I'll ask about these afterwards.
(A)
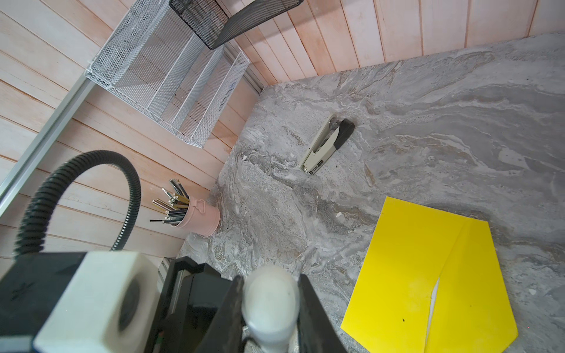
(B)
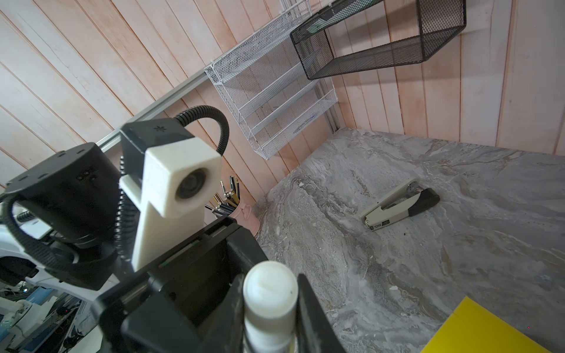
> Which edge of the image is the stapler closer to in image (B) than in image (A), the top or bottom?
Bottom
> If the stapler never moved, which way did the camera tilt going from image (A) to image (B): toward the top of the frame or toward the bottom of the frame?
Toward the top of the frame
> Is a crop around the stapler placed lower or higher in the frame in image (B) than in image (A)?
Lower
